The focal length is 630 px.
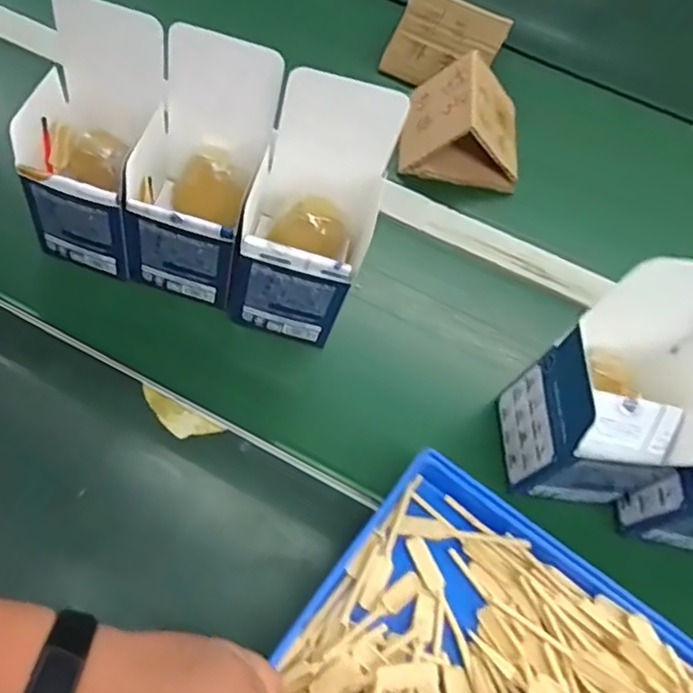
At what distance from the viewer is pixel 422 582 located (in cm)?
43.3

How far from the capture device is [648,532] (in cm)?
49.5

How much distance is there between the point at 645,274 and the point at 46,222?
1.345ft

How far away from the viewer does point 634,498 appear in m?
0.49

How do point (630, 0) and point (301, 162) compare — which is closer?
point (301, 162)

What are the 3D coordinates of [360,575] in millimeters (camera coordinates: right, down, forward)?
(5, 152, 421)

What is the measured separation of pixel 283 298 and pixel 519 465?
0.21m

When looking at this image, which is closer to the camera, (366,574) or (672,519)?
(366,574)

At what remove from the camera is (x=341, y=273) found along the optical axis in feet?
1.44

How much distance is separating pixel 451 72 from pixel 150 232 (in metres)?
0.35

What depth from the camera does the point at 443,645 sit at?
0.42 m

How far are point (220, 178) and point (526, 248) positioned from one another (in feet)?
0.97

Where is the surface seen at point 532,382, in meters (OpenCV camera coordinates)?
(0.128, 0.027, 0.489)

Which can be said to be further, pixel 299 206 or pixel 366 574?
pixel 299 206

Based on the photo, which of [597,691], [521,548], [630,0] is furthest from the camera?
[630,0]

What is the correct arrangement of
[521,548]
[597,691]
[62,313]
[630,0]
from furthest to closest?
[630,0] → [62,313] → [521,548] → [597,691]

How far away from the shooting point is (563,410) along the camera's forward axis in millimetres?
437

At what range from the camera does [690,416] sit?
1.491 ft

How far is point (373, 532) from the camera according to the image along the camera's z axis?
43.4cm

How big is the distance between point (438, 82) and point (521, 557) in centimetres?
44.0

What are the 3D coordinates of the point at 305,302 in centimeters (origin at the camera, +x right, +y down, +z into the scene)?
(-3.4, -3.3, 47.3)

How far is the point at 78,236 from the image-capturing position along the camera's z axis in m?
0.46

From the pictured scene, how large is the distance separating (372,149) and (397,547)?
0.28 m
